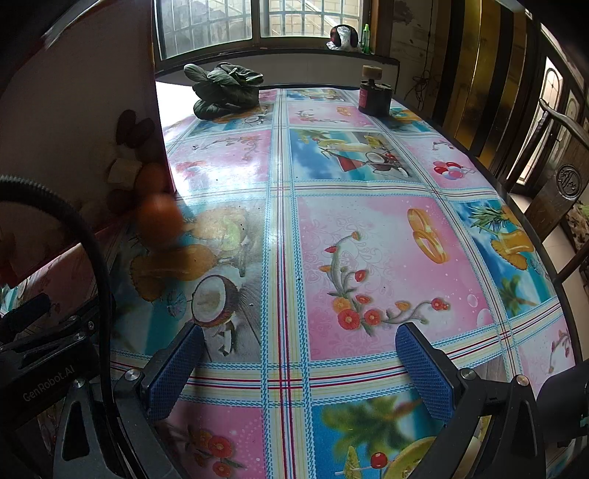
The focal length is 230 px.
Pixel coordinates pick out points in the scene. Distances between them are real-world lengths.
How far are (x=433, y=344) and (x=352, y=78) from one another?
1307 mm

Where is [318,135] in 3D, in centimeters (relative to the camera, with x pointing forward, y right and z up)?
(25.1, 2.7, 15.8)

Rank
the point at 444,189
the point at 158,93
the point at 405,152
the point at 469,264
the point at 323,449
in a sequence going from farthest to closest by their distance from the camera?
the point at 158,93
the point at 405,152
the point at 444,189
the point at 469,264
the point at 323,449

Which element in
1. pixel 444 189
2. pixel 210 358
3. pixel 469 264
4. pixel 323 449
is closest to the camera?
pixel 323 449

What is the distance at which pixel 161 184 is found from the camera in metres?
0.160

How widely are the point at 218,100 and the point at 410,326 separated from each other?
0.421m

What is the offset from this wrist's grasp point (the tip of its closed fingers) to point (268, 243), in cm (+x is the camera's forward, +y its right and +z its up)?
(2.0, -2.0, 4.9)

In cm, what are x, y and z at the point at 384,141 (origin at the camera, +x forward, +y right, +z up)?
(24.8, 11.3, 15.5)

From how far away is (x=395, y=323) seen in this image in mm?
116

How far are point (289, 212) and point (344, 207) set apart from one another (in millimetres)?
43

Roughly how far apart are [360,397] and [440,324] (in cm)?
6.5

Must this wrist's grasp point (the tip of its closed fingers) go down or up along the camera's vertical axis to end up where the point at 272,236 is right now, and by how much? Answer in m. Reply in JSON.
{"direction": "up", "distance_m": 0.054}

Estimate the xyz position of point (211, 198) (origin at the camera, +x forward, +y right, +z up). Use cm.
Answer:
(17.9, -7.2, 5.4)

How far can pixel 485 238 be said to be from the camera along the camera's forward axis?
0.152m

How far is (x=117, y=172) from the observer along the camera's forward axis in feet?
0.445

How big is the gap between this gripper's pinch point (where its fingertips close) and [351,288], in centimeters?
3.7

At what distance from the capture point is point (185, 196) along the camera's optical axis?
0.597 ft

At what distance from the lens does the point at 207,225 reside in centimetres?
16.0

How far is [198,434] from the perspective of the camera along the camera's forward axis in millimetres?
81

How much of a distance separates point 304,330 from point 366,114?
37.6 cm

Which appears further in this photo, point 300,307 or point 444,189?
point 444,189

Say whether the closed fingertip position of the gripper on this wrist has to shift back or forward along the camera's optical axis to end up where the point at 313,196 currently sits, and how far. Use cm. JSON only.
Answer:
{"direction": "forward", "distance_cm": 4.8}

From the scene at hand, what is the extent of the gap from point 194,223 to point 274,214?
6.3 cm

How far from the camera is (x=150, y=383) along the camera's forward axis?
5.9 cm

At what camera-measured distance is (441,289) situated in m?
0.127

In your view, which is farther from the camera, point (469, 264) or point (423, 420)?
point (469, 264)

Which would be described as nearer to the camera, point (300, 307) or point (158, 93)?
point (300, 307)
